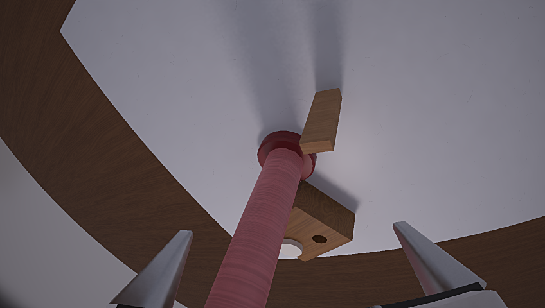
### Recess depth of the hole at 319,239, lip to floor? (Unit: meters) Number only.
0.013

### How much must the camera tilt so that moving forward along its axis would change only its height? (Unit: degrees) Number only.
44

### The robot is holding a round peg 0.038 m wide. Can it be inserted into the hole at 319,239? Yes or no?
No.

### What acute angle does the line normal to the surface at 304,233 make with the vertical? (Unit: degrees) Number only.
0

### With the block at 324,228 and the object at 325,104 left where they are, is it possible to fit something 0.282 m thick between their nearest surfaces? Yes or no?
No.

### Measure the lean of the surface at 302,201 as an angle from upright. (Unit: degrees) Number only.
0

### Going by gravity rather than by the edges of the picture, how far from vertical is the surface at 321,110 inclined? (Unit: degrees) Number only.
0

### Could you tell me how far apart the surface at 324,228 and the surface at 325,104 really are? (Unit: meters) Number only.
0.218

